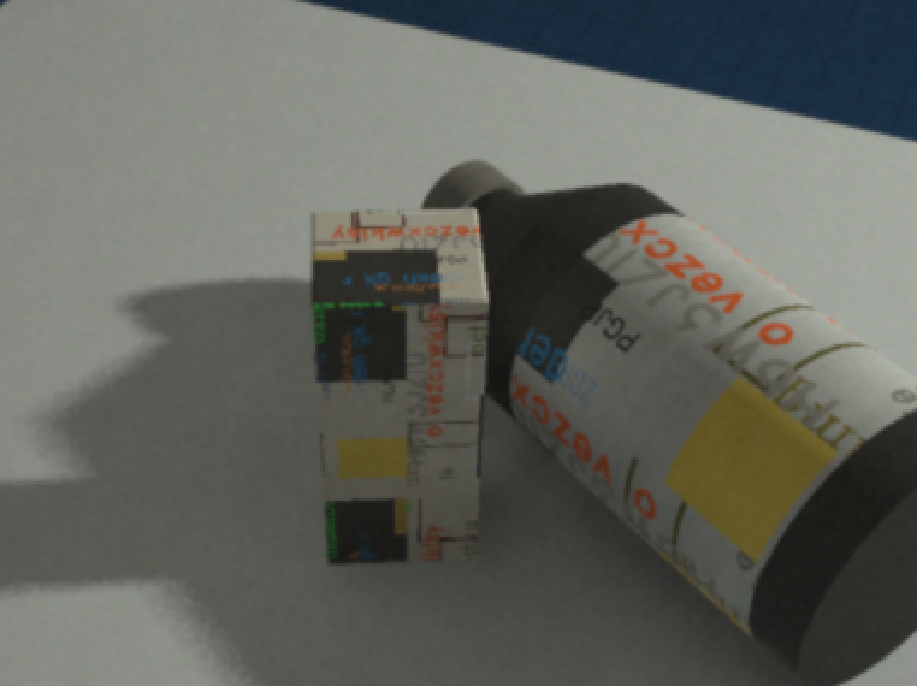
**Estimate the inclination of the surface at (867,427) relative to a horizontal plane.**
9 deg

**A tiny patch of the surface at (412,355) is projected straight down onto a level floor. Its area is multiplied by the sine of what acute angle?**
0 deg

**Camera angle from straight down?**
49 deg

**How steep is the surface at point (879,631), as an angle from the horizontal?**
90 deg

